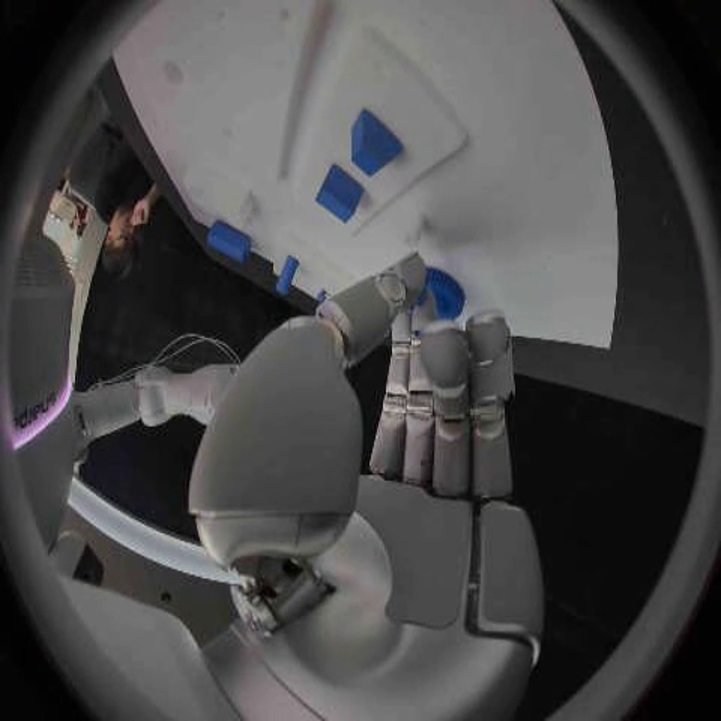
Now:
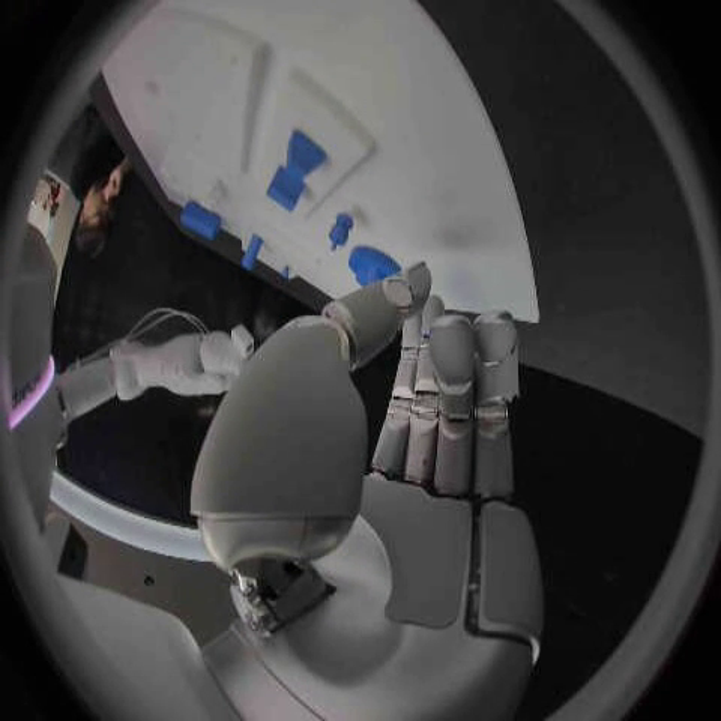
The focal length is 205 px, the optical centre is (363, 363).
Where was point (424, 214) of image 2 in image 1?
[510, 227]
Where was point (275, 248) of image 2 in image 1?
[313, 271]
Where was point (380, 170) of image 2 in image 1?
[466, 171]
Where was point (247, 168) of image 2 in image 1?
[286, 175]
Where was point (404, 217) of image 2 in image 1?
[484, 230]
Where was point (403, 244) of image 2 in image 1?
[474, 262]
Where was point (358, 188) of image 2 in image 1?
[431, 194]
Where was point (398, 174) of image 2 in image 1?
[489, 177]
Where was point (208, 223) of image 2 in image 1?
[237, 244]
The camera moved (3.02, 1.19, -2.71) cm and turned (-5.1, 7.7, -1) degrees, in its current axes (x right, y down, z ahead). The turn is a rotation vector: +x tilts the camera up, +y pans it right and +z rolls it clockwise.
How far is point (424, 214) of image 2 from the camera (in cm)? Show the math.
Match in image 1: (510, 227)
Lens distortion: too large to triangulate
Depth by eye: about 11.8 cm
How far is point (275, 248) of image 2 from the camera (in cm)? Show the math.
Match in image 1: (313, 271)
Lens distortion: too large to triangulate
Depth by eye: about 27.4 cm
